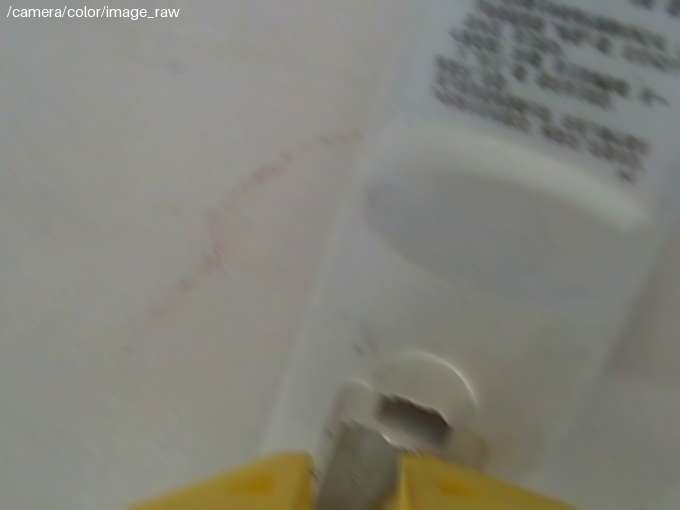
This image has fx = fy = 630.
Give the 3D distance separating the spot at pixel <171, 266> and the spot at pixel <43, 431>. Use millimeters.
57 millimetres
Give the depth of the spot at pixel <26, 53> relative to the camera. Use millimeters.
128 millimetres
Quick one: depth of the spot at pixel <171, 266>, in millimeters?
129 millimetres
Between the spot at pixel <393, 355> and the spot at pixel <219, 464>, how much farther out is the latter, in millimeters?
37 millimetres
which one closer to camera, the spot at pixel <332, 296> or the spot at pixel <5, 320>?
the spot at pixel <332, 296>
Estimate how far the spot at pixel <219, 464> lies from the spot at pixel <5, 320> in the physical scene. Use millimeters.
60 millimetres
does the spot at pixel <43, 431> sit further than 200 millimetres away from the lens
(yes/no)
no
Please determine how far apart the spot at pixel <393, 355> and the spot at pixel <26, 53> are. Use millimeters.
98 millimetres
